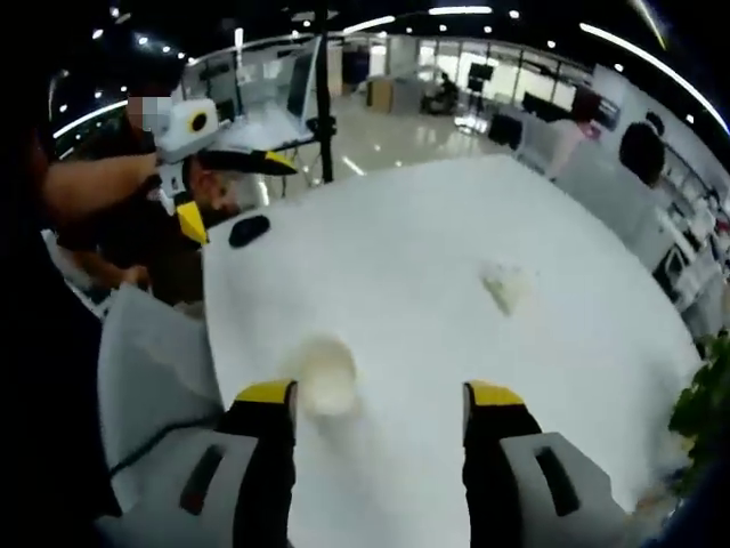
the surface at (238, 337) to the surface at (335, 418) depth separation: 0.063 m
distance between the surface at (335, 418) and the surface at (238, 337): 0.191 m
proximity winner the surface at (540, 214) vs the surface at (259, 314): The surface at (259, 314)
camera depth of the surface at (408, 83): 3.764 m
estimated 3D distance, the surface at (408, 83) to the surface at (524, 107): 2.402 m
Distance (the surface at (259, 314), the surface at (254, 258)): 0.134 m
